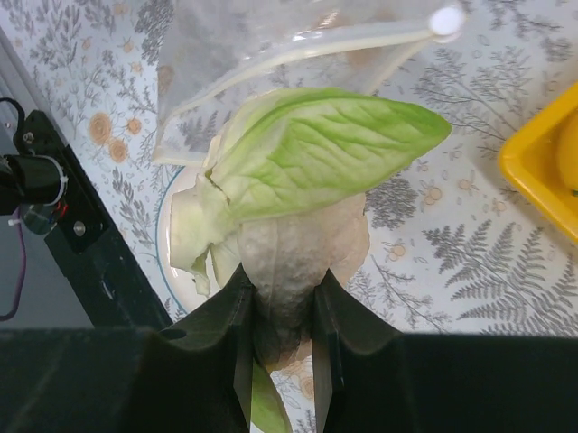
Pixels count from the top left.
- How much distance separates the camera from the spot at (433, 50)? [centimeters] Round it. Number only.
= 30
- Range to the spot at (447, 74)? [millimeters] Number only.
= 299
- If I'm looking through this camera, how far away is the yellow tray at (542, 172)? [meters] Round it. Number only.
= 0.25
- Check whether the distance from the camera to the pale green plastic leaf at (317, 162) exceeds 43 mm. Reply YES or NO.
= YES.
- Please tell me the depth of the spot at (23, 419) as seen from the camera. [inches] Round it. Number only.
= 1
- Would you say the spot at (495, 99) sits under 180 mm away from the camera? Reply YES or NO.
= NO.
